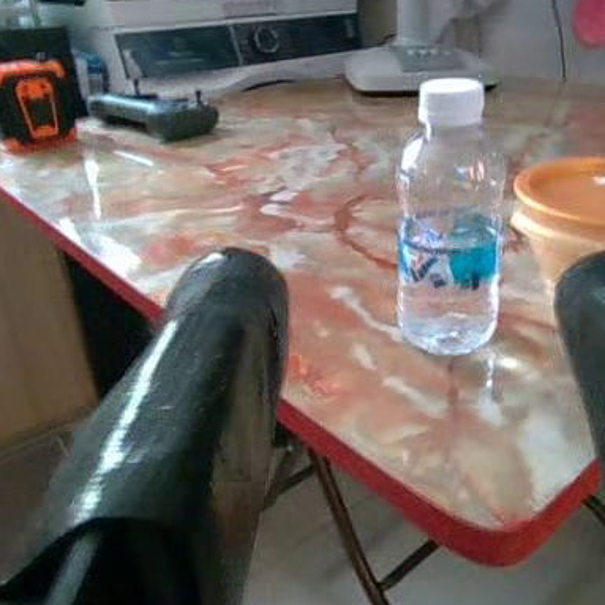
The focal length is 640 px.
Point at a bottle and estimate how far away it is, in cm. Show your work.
Location: (447, 215)
Opposite edges: (400, 217), (504, 217)
Size in the image = 504 - 400 = 104 px
Actual size: about 5.2 cm
Distance from the camera = focal length * actual size / size in the image = 640 * 5.2 / 104 = 32.0 cm
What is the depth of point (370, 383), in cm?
32.1
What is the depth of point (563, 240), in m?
0.36
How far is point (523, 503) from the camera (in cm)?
24.6
